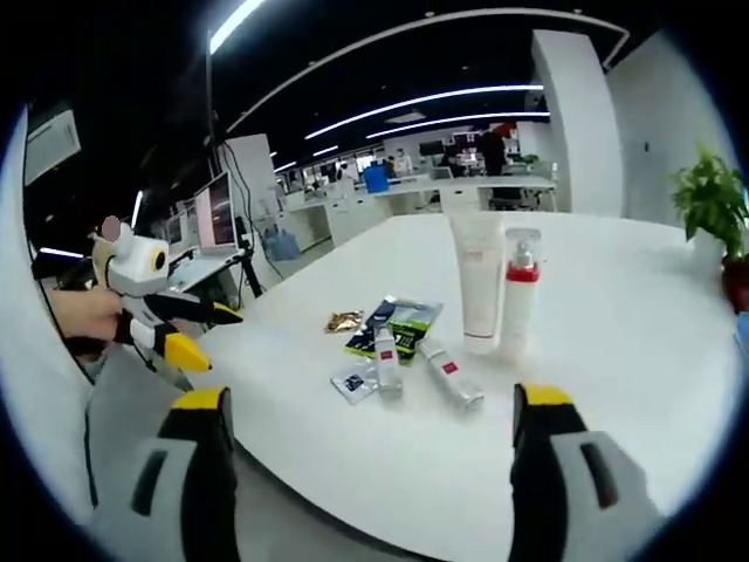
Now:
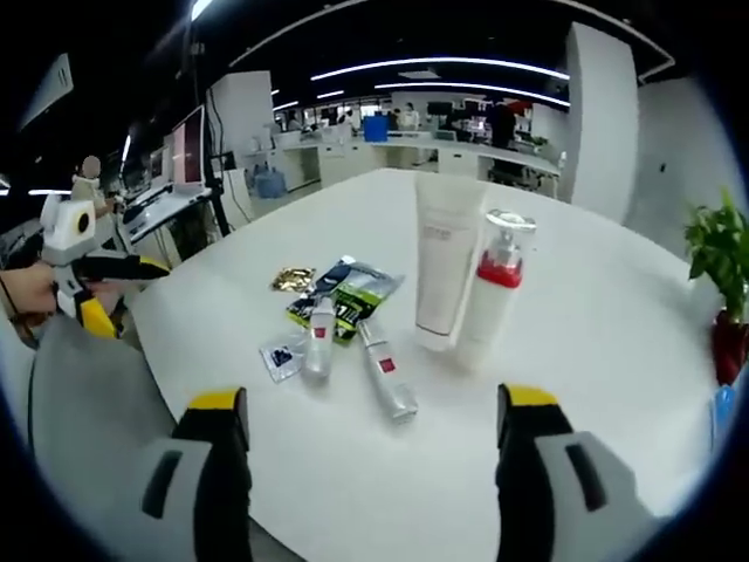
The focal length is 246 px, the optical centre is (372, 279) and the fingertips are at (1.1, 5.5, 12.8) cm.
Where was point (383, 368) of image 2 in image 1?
[447, 371]
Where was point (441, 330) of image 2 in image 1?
[487, 333]
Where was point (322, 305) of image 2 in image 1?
[381, 334]
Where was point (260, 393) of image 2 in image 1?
[339, 414]
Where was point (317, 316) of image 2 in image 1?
[380, 343]
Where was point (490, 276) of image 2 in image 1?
[516, 277]
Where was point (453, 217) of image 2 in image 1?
[482, 241]
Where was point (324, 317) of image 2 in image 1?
[387, 343]
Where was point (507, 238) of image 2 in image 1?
[523, 247]
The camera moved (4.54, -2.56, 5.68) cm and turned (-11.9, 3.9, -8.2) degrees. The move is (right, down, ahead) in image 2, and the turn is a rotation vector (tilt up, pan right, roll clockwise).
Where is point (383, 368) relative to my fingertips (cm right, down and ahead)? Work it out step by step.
In image 1: (447, 371)
Lens distortion: too large to triangulate
Depth ≈ 21.7 cm
Right of the camera ≈ 1.1 cm
Down from the camera ≈ 8.2 cm
From the fingertips = (right, down, depth) - fingertips = (1.1, 8.2, 21.7) - (1.1, 5.5, 12.8) = (0.0, 2.7, 8.9) cm
Between the fingers? no
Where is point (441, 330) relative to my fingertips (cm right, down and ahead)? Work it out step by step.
In image 1: (487, 333)
Lens distortion: too large to triangulate
Depth ≈ 23.9 cm
Right of the camera ≈ 7.1 cm
Down from the camera ≈ 5.2 cm
From the fingertips = (right, down, depth) - fingertips = (7.1, 5.2, 23.9) - (1.1, 5.5, 12.8) = (6.0, -0.3, 11.1) cm
Between the fingers? no
